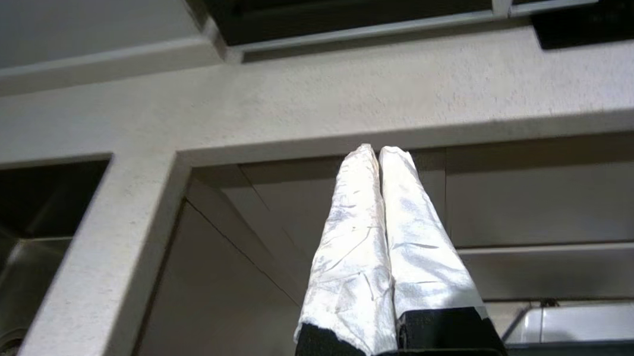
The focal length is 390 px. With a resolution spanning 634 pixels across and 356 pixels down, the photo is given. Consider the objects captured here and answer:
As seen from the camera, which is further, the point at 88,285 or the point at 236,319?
the point at 236,319

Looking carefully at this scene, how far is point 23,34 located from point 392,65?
59.8cm

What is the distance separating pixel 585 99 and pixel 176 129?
0.503 m

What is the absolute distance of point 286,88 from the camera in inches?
20.91

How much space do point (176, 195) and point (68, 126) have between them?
0.253 metres

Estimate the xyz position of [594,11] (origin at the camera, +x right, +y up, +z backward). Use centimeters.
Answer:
(34.0, 20.4, -45.9)

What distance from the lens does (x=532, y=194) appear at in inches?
21.79

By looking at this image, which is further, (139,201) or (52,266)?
(52,266)

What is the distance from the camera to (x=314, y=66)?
0.539m

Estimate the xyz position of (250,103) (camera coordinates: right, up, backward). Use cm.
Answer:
(-9.0, 10.1, -53.4)

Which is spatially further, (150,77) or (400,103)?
(150,77)

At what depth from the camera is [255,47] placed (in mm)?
557

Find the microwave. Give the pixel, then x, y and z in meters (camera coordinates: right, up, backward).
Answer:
(374, 0), at (0.070, 0.217, -0.473)

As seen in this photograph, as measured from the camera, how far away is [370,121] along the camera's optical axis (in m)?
0.457

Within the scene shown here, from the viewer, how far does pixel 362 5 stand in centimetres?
48.2

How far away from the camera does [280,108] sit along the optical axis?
20.20 inches

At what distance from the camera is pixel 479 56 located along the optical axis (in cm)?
47.2

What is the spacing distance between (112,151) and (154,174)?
97 mm
